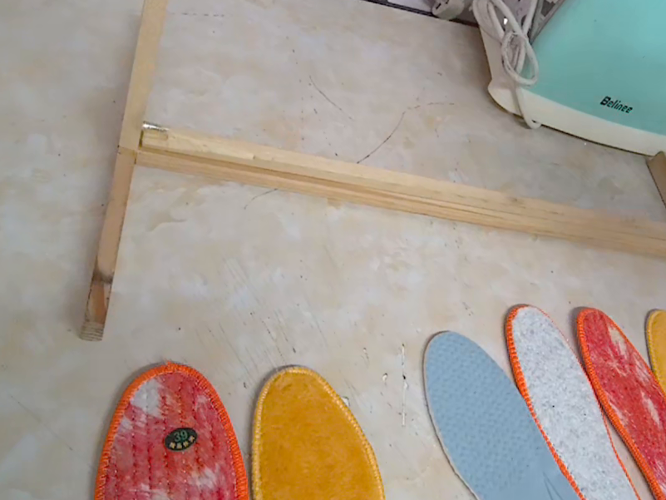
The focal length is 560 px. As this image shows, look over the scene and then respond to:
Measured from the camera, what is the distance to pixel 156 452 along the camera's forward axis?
0.326m

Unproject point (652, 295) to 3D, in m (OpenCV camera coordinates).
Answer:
(0.331, 0.044, 0.544)

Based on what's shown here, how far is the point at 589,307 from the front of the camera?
0.505 metres

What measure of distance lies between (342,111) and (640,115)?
1.184ft

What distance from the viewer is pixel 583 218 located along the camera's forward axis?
515mm

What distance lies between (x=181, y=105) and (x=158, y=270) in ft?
0.494

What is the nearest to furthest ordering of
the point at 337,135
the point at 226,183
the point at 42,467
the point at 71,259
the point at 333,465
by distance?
the point at 42,467
the point at 333,465
the point at 71,259
the point at 226,183
the point at 337,135

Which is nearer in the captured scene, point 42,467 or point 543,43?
point 42,467

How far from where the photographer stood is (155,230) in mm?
407

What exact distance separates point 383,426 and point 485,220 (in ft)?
0.692

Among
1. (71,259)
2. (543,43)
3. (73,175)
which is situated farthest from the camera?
(543,43)

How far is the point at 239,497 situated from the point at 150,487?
0.160 feet

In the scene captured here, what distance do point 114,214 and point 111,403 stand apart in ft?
0.370

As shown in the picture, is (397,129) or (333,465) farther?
(397,129)

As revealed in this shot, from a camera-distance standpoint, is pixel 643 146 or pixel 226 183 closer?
pixel 226 183

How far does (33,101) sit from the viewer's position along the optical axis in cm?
42.9

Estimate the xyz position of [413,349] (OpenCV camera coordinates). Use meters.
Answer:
(0.064, 0.071, 0.423)

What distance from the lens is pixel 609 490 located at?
402mm

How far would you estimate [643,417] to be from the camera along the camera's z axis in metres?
0.450

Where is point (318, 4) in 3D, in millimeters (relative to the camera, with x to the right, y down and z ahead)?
(-13, -250, 611)

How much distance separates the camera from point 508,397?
0.421 meters

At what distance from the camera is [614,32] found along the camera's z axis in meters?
0.543

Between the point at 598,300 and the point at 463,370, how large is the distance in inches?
7.31
